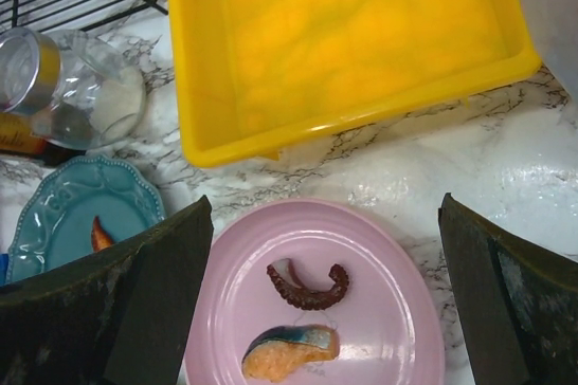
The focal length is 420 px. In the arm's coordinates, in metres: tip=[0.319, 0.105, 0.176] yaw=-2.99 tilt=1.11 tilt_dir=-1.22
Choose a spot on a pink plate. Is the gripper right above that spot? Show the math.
Pink plate: pixel (389, 365)
Going straight down, the gripper lands at: (413, 225)
Offset right in the picture ≈ -0.021 m
Offset up in the picture ≈ -0.095 m
Picture right, in the arm's axes = (cos(yaw), sin(yaw)) = (cos(-2.99), sin(-2.99)) = (-0.989, -0.151)
Picture up, in the arm's axes = (-sin(yaw), cos(yaw)) = (0.151, -0.989)
Move = offset right × picture right + offset up × picture up = -0.021 × (-0.989, -0.151) + (-0.095) × (0.151, -0.989) = (0.006, 0.097) m
Goal = tip + move = (0.319, 0.105) + (0.006, 0.097) = (0.325, 0.202) m
Distance to move = √(0.006² + 0.097²) = 0.097 m
Lined up (within 0.02 m)? 0.097 ≥ 0.02, so no
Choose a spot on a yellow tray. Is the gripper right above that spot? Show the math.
Yellow tray: pixel (325, 17)
Going straight down, the gripper lands at: (413, 225)
Offset right in the picture ≈ -0.064 m
Offset up in the picture ≈ 0.172 m
Picture right, in the arm's axes = (cos(yaw), sin(yaw)) = (cos(-2.99), sin(-2.99)) = (-0.989, -0.151)
Picture up, in the arm's axes = (-sin(yaw), cos(yaw)) = (0.151, -0.989)
Move = offset right × picture right + offset up × picture up = -0.064 × (-0.989, -0.151) + 0.172 × (0.151, -0.989) = (0.089, -0.160) m
Goal = tip + move = (0.319, 0.105) + (0.089, -0.160) = (0.408, -0.055) m
Distance to move = √(0.089² + (-0.160)²) = 0.183 m
Lined up (within 0.02 m)? 0.183 ≥ 0.02, so no
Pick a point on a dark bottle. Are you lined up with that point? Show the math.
Dark bottle: pixel (17, 139)
Going straight down, the gripper lands at: (413, 225)
Offset right in the picture ≈ -0.328 m
Offset up in the picture ≈ 0.077 m
Picture right, in the arm's axes = (cos(yaw), sin(yaw)) = (cos(-2.99), sin(-2.99)) = (-0.989, -0.151)
Picture up, in the arm's axes = (-sin(yaw), cos(yaw)) = (0.151, -0.989)
Move = offset right × picture right + offset up × picture up = -0.328 × (-0.989, -0.151) + 0.077 × (0.151, -0.989) = (0.336, -0.027) m
Goal = tip + move = (0.319, 0.105) + (0.336, -0.027) = (0.655, 0.078) m
Distance to move = √(0.336² + (-0.027)²) = 0.337 m
Lined up (within 0.02 m)? 0.337 ≥ 0.02, so no
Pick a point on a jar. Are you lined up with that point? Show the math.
Jar: pixel (67, 80)
Going straight down, the gripper lands at: (413, 225)
Offset right in the picture ≈ -0.251 m
Offset up in the picture ≈ 0.114 m
Picture right, in the arm's axes = (cos(yaw), sin(yaw)) = (cos(-2.99), sin(-2.99)) = (-0.989, -0.151)
Picture up, in the arm's axes = (-sin(yaw), cos(yaw)) = (0.151, -0.989)
Move = offset right × picture right + offset up × picture up = -0.251 × (-0.989, -0.151) + 0.114 × (0.151, -0.989) = (0.265, -0.075) m
Goal = tip + move = (0.319, 0.105) + (0.265, -0.075) = (0.584, 0.030) m
Distance to move = √(0.265² + (-0.075)²) = 0.275 m
Lined up (within 0.02 m)? 0.275 ≥ 0.02, so no
